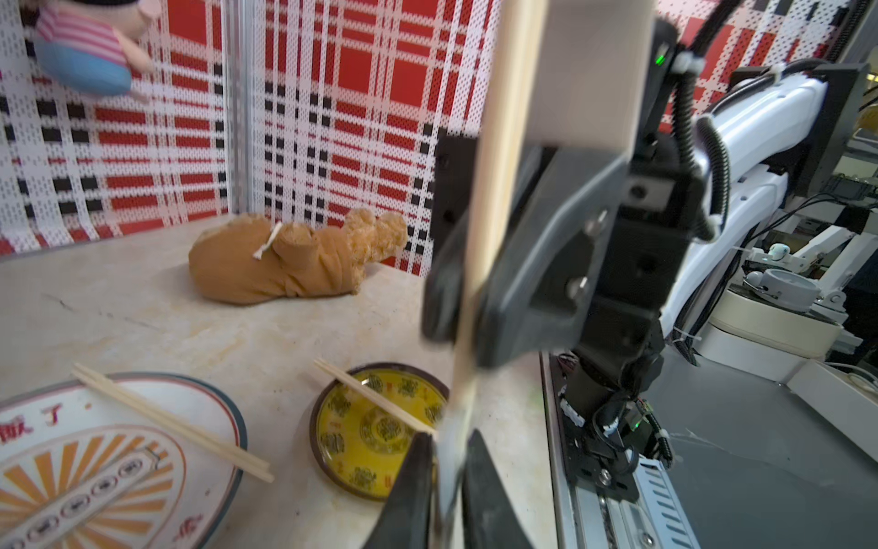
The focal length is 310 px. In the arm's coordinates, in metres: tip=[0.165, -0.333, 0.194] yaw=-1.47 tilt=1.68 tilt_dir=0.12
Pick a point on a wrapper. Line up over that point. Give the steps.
Wrapper: pixel (446, 475)
Where the gripper would land: below the picture
Error right in the picture ≈ -0.002 m
Error up in the picture ≈ -0.017 m (measured in the arm's xy plane; from this camera angle, the point appears above the landing spot)
Picture right, in the arm's axes = (cos(yaw), sin(yaw)) = (cos(-1.47), sin(-1.47)) = (0.101, -0.995)
Picture up, in the arm's axes = (-sin(yaw), cos(yaw)) = (0.995, 0.101)
Move = error right * picture right + error up * picture up = -0.002 * (0.101, -0.995) + (-0.017) * (0.995, 0.101) = (-0.017, 0.000) m
Goal = tip + move = (0.165, -0.333) + (-0.017, 0.000) = (0.148, -0.333) m
Length of the move = sqrt((-0.017)^2 + 0.000^2) = 0.017 m
Lined up before moving (within 0.02 m)? 0.017 < 0.02, so yes
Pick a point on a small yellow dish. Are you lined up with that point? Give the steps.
Small yellow dish: pixel (351, 442)
Where the gripper would land: below the picture
Error right in the picture ≈ -0.054 m
Error up in the picture ≈ 0.146 m
Picture right, in the arm's axes = (cos(yaw), sin(yaw)) = (cos(-1.47), sin(-1.47)) = (0.101, -0.995)
Picture up, in the arm's axes = (-sin(yaw), cos(yaw)) = (0.995, 0.101)
Move = error right * picture right + error up * picture up = -0.054 * (0.101, -0.995) + 0.146 * (0.995, 0.101) = (0.140, 0.068) m
Goal = tip + move = (0.165, -0.333) + (0.140, 0.068) = (0.305, -0.265) m
Length of the move = sqrt(0.140^2 + 0.068^2) = 0.156 m
Lined up (within 0.02 m)? 0.156 >= 0.02, so no
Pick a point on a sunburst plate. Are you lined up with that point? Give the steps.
Sunburst plate: pixel (209, 465)
Where the gripper would land: below the picture
Error right in the picture ≈ -0.151 m
Error up in the picture ≈ 0.102 m
Picture right, in the arm's axes = (cos(yaw), sin(yaw)) = (cos(-1.47), sin(-1.47)) = (0.101, -0.995)
Picture up, in the arm's axes = (-sin(yaw), cos(yaw)) = (0.995, 0.101)
Move = error right * picture right + error up * picture up = -0.151 * (0.101, -0.995) + 0.102 * (0.995, 0.101) = (0.086, 0.161) m
Goal = tip + move = (0.165, -0.333) + (0.086, 0.161) = (0.251, -0.172) m
Length of the move = sqrt(0.086^2 + 0.161^2) = 0.183 m
Lined up (within 0.02 m)? 0.183 >= 0.02, so no
